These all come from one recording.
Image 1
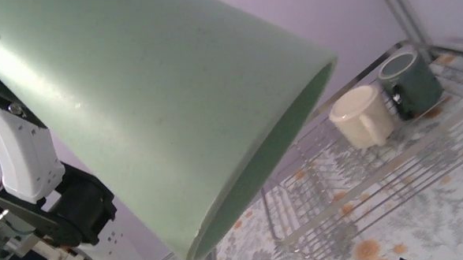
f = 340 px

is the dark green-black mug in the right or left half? right
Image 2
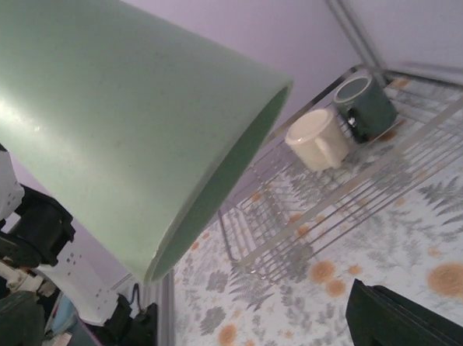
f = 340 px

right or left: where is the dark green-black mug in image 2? right
